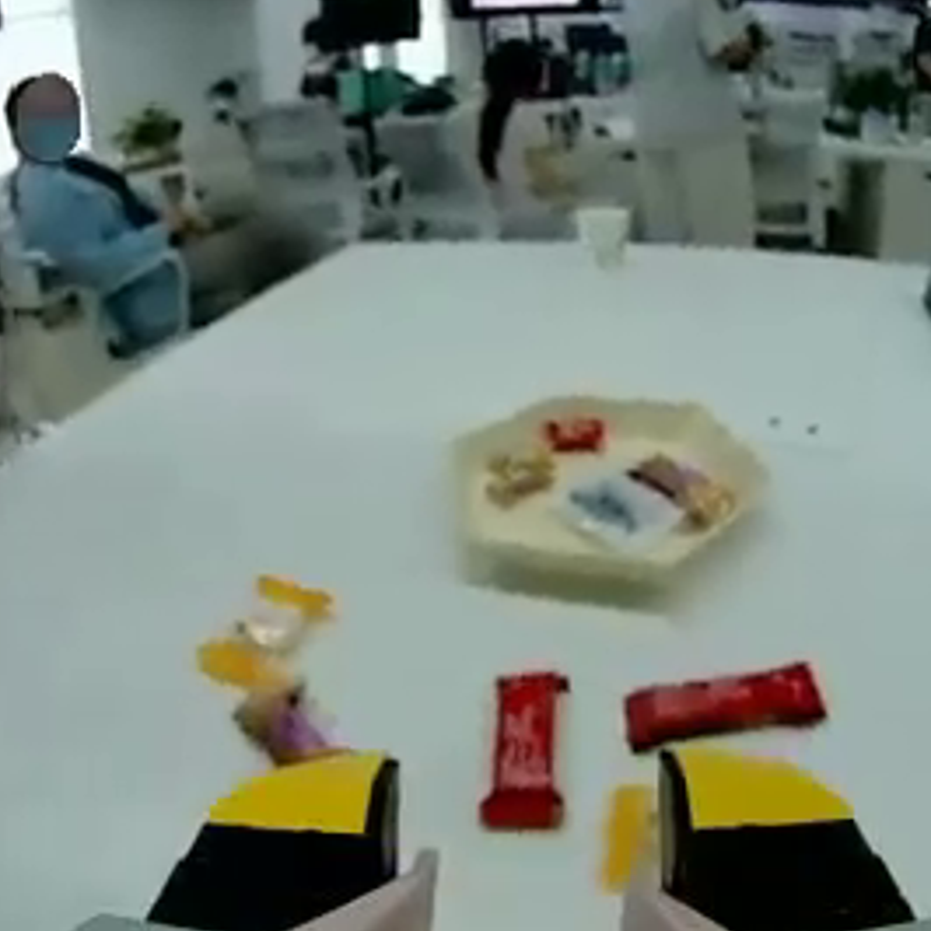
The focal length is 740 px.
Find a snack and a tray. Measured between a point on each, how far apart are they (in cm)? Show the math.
Snack: pixel (523, 803), depth: about 28.2 cm
Tray: pixel (523, 540), depth: about 42.0 cm
Gap in the image plane: about 9.1 cm
Depth gap = 42.0 - 28.2 = 13.8 cm
Straight-line distance = sqrt(gap in the image plane^2 + depth gap^2) = sqrt(9.1^2 + 13.8^2) = 16.5 cm
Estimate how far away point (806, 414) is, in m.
0.60
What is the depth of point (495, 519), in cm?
47.6
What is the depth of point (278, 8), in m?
5.24
